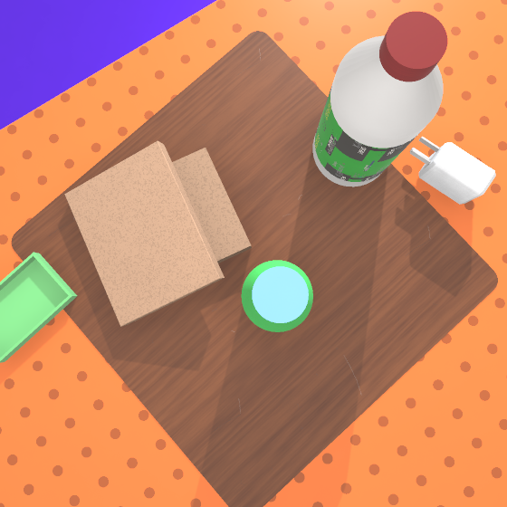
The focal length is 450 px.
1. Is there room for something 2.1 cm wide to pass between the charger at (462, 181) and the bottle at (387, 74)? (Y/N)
N
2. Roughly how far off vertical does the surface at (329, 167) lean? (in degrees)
0 deg
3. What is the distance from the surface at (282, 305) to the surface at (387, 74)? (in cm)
13.3 cm
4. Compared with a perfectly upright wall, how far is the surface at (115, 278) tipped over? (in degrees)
77 deg
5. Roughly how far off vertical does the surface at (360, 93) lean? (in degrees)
31 deg
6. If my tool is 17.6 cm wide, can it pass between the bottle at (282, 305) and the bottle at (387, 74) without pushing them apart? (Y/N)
N
